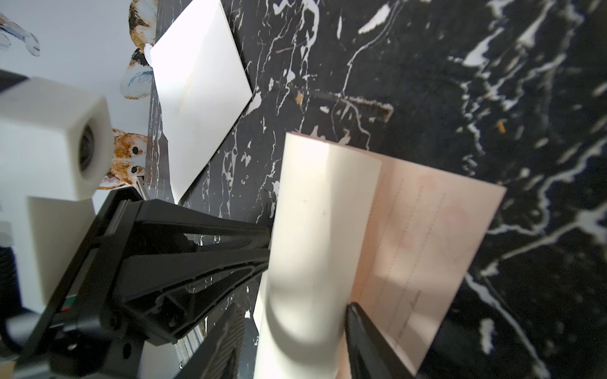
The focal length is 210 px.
The paper seen at 203,88 is positioned to the gripper's left.
The along-axis distance from the fingertips to the paper seen at 203,88 works out to 193 millimetres.
The gripper's vertical error to the paper seen at 203,88, expressed in its own frame, is 78 millimetres up.
